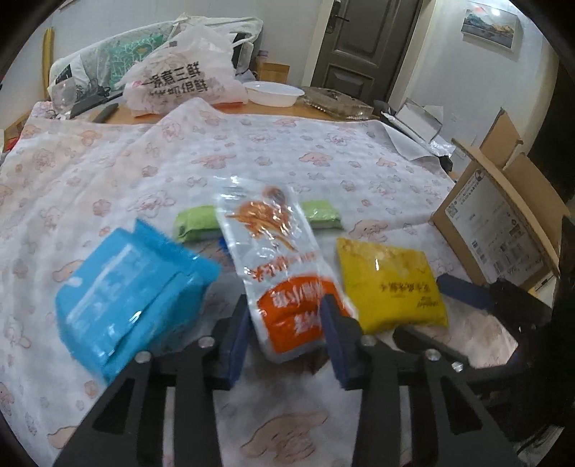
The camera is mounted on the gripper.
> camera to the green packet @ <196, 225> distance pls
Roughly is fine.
15 cm.
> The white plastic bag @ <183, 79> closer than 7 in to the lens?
No.
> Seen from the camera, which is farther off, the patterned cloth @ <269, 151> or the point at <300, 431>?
The patterned cloth @ <269, 151>.
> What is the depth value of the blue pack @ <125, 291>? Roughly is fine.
8 cm.
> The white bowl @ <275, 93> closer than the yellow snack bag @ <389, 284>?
No.
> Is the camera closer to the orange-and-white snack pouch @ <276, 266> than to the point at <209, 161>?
Yes.
